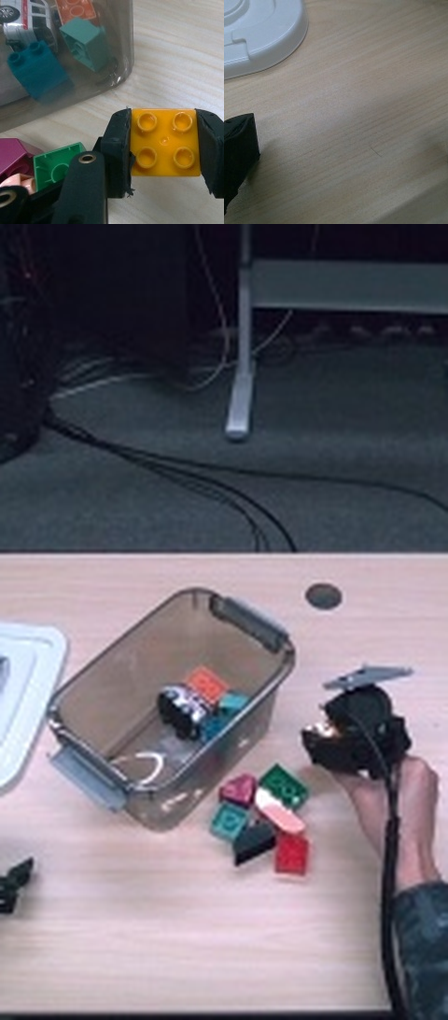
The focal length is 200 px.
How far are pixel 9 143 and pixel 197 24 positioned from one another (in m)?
0.189

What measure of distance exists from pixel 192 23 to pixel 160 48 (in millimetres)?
44

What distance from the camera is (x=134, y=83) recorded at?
0.176 metres

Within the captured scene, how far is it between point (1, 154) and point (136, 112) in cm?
9.2

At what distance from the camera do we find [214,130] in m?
0.074

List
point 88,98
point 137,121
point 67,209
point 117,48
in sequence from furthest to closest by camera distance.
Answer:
1. point 88,98
2. point 117,48
3. point 137,121
4. point 67,209

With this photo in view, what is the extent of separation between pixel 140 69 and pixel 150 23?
2.26 inches

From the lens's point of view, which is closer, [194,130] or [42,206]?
[42,206]

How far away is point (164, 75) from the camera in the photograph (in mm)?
173

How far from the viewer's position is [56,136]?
170 millimetres

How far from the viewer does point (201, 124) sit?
8.4cm

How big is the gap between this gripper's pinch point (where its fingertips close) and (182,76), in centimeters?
7.8

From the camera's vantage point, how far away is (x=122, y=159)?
73 millimetres

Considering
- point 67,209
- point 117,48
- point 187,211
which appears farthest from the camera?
point 117,48

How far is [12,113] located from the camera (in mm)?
179

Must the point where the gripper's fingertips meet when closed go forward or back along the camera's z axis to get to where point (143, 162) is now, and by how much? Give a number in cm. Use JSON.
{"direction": "back", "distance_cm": 2.1}

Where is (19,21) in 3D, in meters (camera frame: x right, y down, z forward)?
(-0.069, -0.069, 0.167)

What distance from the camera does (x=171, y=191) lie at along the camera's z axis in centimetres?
13.4

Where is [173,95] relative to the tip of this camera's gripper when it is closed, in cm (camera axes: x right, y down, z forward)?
(2.4, -2.0, 5.4)

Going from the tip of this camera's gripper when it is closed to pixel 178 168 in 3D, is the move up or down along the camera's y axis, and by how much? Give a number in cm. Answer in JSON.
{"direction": "down", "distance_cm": 1.8}

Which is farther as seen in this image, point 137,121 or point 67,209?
point 137,121

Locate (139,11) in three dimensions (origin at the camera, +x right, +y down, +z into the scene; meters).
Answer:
(0.029, -0.106, 0.212)

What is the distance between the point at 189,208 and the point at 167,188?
1.9 centimetres

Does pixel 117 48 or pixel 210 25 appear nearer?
pixel 117 48

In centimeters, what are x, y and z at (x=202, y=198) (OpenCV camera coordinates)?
(6.0, 5.8, 12.8)

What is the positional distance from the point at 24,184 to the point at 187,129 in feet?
0.328

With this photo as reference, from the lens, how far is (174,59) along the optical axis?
0.585ft
